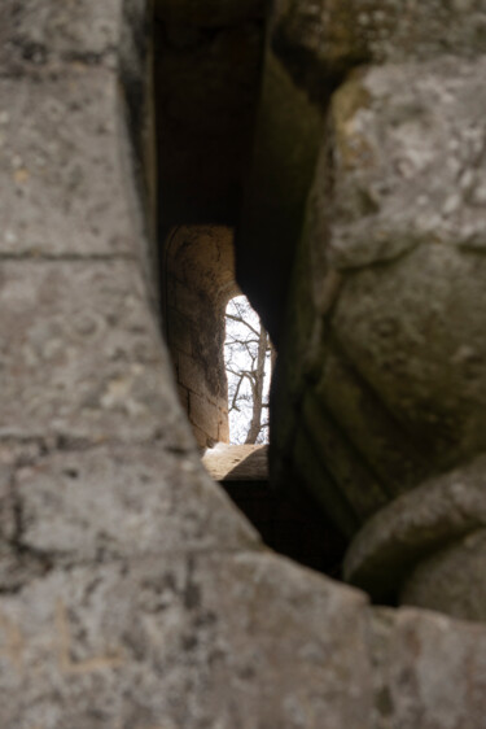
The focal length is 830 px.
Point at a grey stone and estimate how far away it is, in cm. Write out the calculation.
Pixel: (119, 506)
Edges: (3, 501), (236, 511)
Size in pixels = √((236 − 3)² + (511 − 501)²) = 233 px
Actual size ≈ 33.0 cm
Distance = focal length × actual size / size in pixels = 830 × 33.0 / 233 = 117.6 cm
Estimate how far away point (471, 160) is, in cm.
123.0
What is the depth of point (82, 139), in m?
1.268
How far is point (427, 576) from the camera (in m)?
1.297
